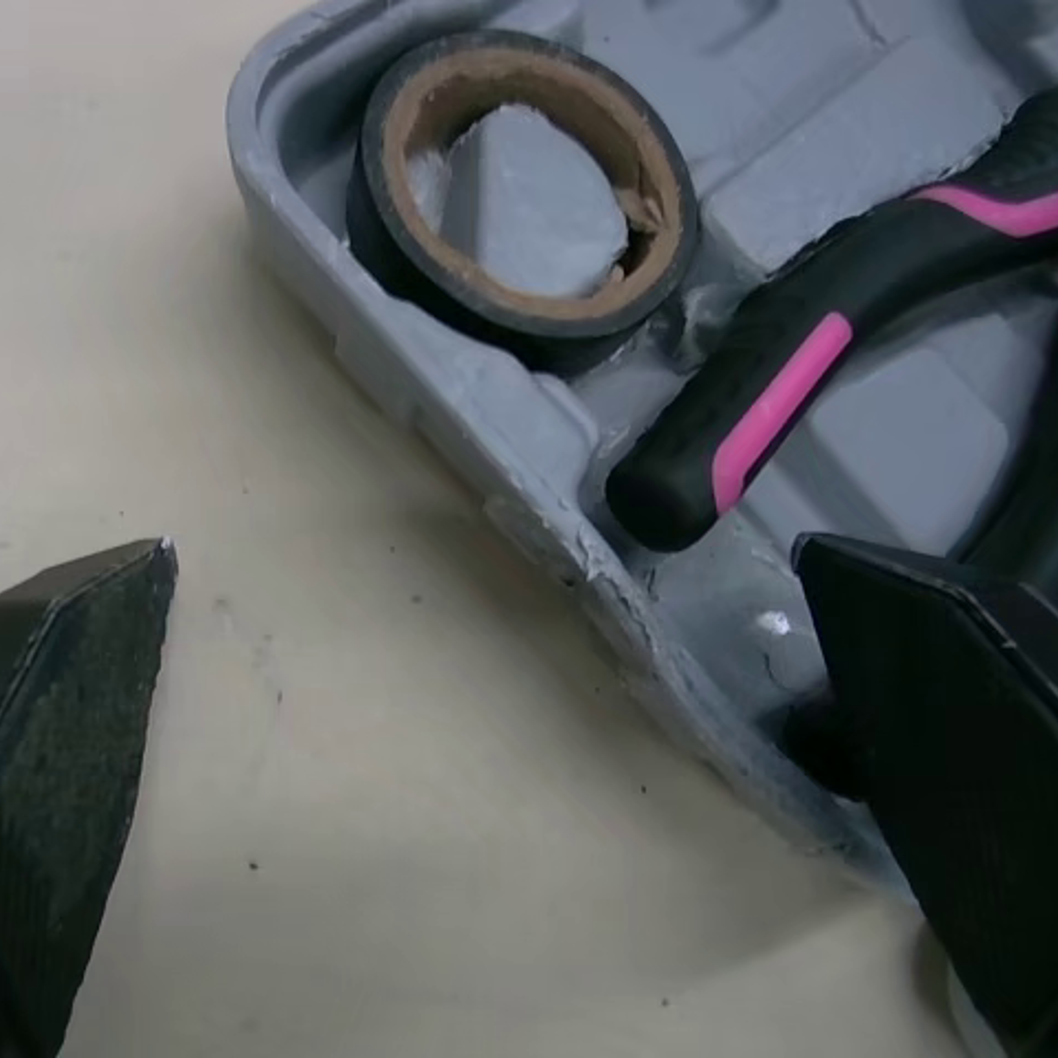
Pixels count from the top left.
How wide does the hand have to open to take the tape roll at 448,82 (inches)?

1.7 inches

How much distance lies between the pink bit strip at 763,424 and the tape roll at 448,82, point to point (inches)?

2.2 inches

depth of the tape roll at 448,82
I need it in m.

0.106 metres

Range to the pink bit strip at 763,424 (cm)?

10.0 centimetres

